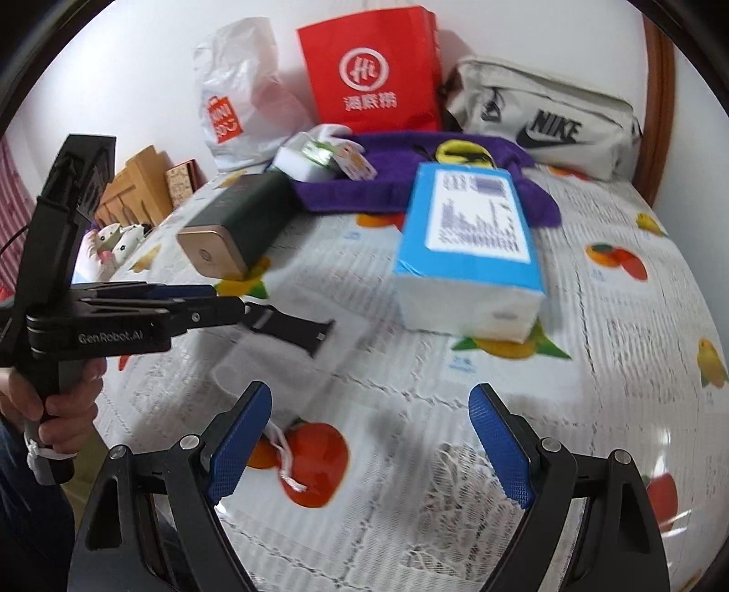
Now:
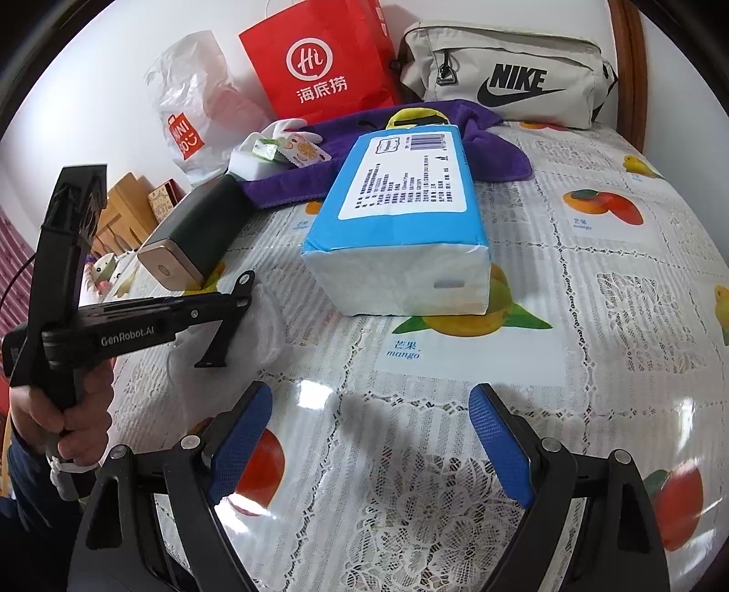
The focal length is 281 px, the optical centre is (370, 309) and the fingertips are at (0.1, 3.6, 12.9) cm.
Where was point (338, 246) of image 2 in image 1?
[430, 273]
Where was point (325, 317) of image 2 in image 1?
[388, 328]
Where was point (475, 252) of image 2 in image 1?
[534, 296]
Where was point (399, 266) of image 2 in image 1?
[474, 298]
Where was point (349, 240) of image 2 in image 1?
[439, 270]
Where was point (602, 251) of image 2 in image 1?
[612, 300]
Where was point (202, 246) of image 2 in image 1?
[250, 237]
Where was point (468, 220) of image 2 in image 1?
[532, 271]
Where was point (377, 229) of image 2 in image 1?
[463, 265]
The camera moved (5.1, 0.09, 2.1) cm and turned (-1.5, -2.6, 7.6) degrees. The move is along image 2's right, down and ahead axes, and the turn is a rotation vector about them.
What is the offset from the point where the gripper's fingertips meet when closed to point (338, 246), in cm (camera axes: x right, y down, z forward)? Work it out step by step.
Match in image 1: (430, 273)
Lens distortion: small
Corrected for the turn = (430, 273) rotated by (1.5, 2.6, -7.6) degrees = (438, 257)
Shift in x = 438 - 338 = 100 px
Pixels from centre = 438 - 370 = 68 px
Depth = (focal length * move right - pixels from centre * move ahead) / shift = (281 * 5.1 - 68 * 2.1) / 100 = (1433.1 - 142.8) / 100 = 1290.3 / 100 = 12.9 cm
Right of the camera = (x - centre x) * depth / focal length = (338 - 370) * 12.9 / 281 = -1.5 cm
Down from the camera = (y - centre y) * depth / focal length = (246 - 309) * 12.9 / 281 = -2.9 cm
From the fingertips = (right, down, depth) - fingertips = (-1.5, -2.9, 12.9) - (0.1, 3.6, 12.9) = (-1.6, -6.5, 0.0) cm
Would closing now pinch that exact spot? no
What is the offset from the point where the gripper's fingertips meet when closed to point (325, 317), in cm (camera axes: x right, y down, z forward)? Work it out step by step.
Match in image 1: (388, 328)
Lens distortion: small
Corrected for the turn = (388, 328) rotated by (1.5, 2.6, -7.6) degrees = (403, 317)
Shift in x = 403 - 325 = 78 px
Pixels from centre = 403 - 370 = 33 px
Depth = (focal length * move right - pixels from centre * move ahead) / shift = (281 * 5.1 - 33 * 2.1) / 78 = (1433.1 - 69.3) / 78 = 1363.8 / 78 = 17.5 cm
Right of the camera = (x - centre x) * depth / focal length = (325 - 370) * 17.5 / 281 = -2.8 cm
Down from the camera = (y - centre y) * depth / focal length = (317 - 309) * 17.5 / 281 = 0.5 cm
From the fingertips = (right, down, depth) - fingertips = (-2.8, 0.5, 17.5) - (0.1, 3.6, 12.9) = (-2.9, -3.1, 4.6) cm
Would closing now pinch that exact spot? no
